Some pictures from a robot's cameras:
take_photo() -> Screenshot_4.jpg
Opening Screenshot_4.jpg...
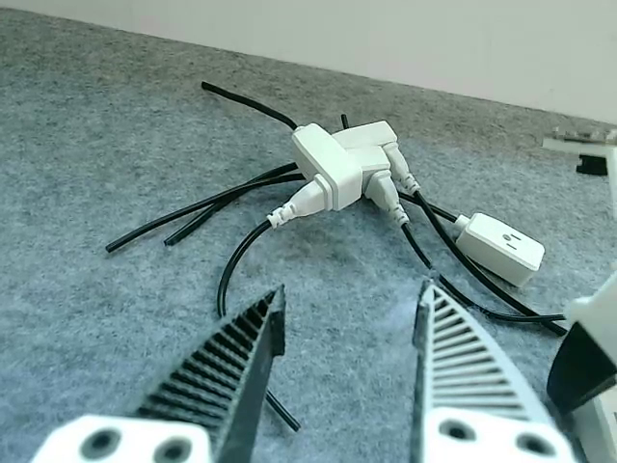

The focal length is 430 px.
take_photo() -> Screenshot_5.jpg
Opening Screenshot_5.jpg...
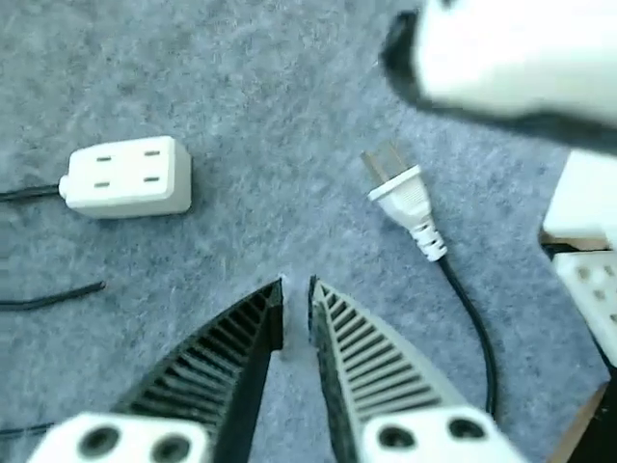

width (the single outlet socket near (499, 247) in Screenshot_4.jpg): 1.2 in
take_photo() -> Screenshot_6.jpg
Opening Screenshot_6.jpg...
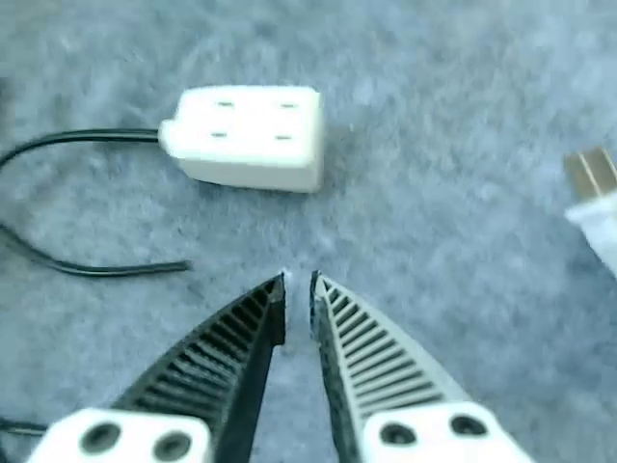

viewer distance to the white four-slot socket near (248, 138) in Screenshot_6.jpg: 5.7 in
